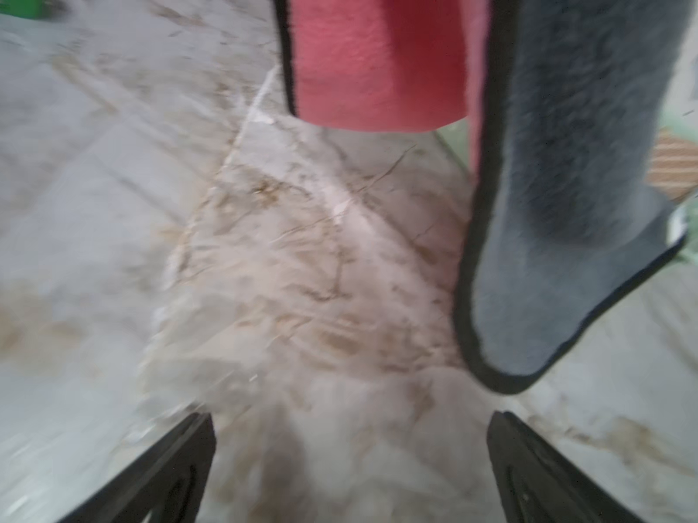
<question>What is the distance between the camera and the spot at pixel <135, 383>? I need it in cm. A rough figure will do. Answer in JSON.</question>
<answer>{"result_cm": 14}</answer>
<question>What distance is there between the spot at pixel <312, 182> and the spot at pixel <51, 300>? I need it in cm. A rough figure will do. Answer in JSON.</question>
<answer>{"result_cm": 16}</answer>
<question>i need the depth for the spot at pixel <356, 152>
I need it in cm. A rough figure will do. Answer in JSON.</question>
<answer>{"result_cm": 27}</answer>
<question>Tell me how far into the scene the spot at pixel <51, 300> sits, measured from the camera. I need it in cm. A rough figure will do. Answer in JSON.</question>
<answer>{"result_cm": 14}</answer>
<question>Camera-wise, the spot at pixel <587, 378> or the spot at pixel <191, 70>, which is closer? Answer in JSON.</question>
<answer>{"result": "spot at pixel <587, 378>"}</answer>
<question>Depth to the spot at pixel <643, 473>, please. I need it in cm. A rough figure will do. Answer in JSON.</question>
<answer>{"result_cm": 18}</answer>
<question>need distance the spot at pixel <356, 152> to the spot at pixel <587, 378>
I need it in cm. A rough figure will do. Answer in JSON.</question>
<answer>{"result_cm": 24}</answer>
